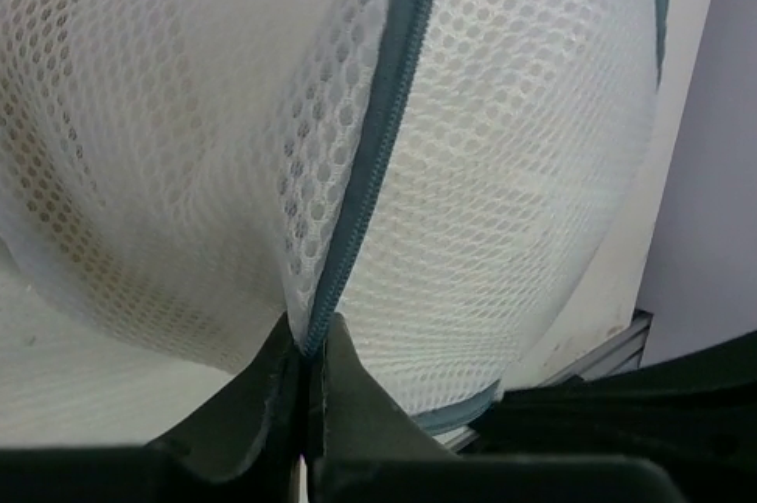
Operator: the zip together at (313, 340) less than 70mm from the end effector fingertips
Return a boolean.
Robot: True
